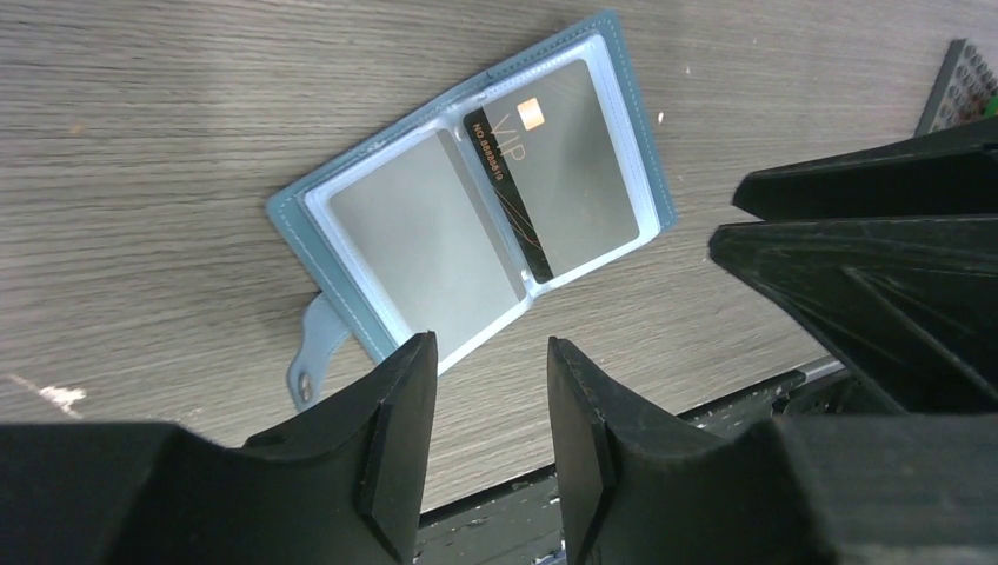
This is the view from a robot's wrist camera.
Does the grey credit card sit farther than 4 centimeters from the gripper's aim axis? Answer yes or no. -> No
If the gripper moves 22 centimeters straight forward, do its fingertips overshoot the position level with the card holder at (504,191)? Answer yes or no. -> Yes
